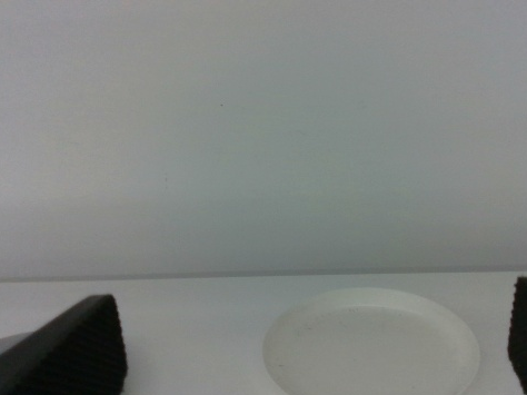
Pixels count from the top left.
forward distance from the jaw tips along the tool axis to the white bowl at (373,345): 30.3 cm
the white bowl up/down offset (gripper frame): 22.0 cm down
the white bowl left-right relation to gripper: right
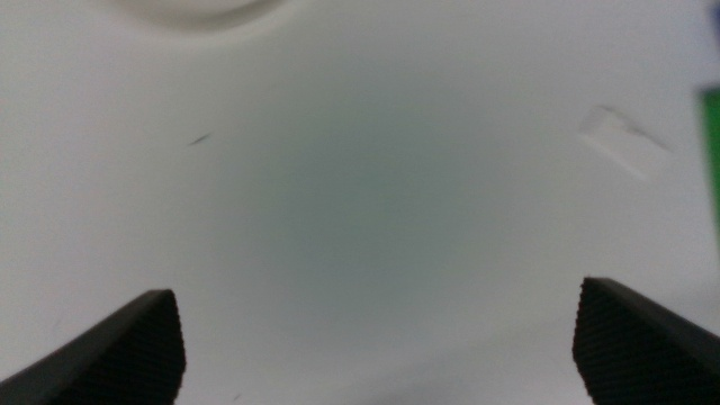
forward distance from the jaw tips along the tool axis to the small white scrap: 21.1 cm
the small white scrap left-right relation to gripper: right
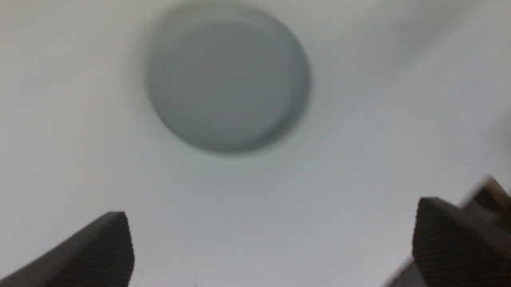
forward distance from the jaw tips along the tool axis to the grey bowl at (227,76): 31.4 cm
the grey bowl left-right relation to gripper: left
